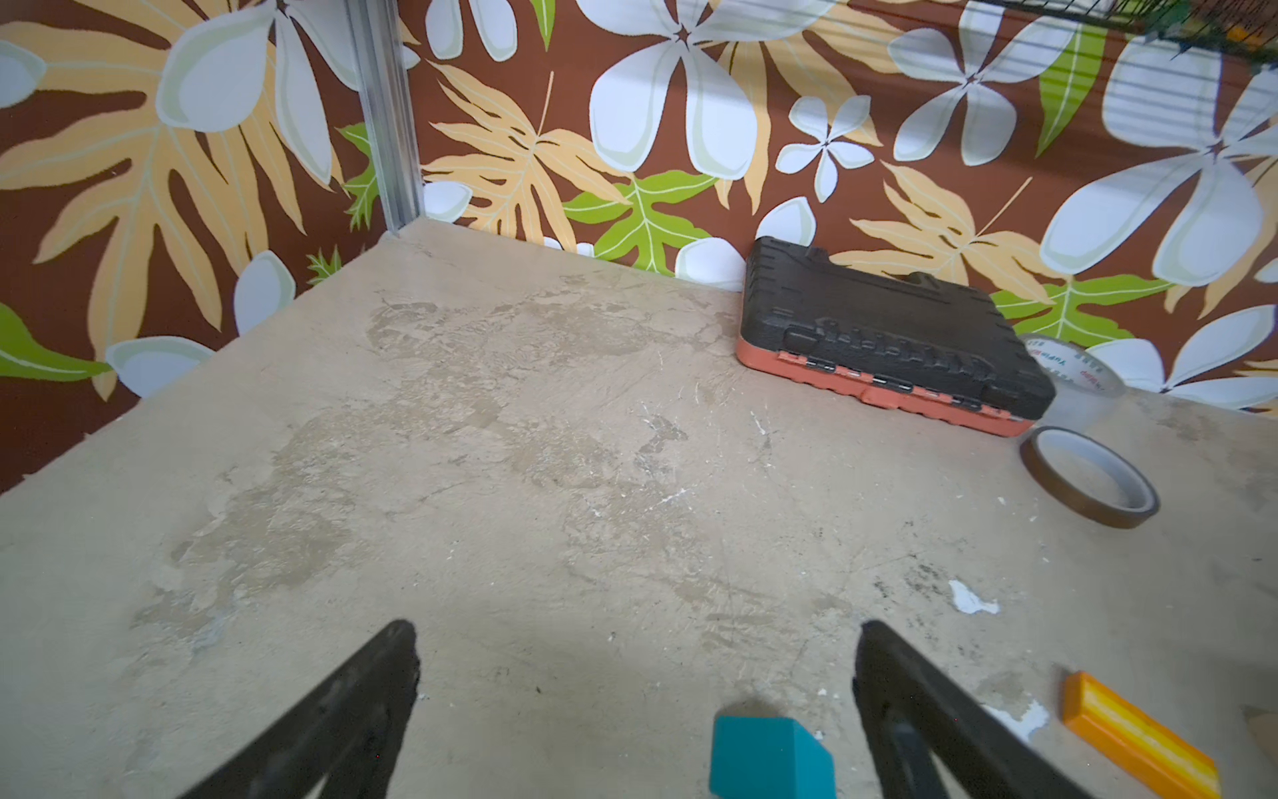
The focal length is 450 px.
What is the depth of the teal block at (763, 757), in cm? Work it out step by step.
True size ≈ 5.5 cm
Edges: (711, 757), (832, 757)
Size in the image = 832 - 711 = 121 px
Distance from the camera = focal length * true size / size in the image = 450 * 5.5 / 121 = 20.5 cm
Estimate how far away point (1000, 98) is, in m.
0.423
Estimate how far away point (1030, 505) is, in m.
0.356
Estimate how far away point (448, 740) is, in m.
0.199
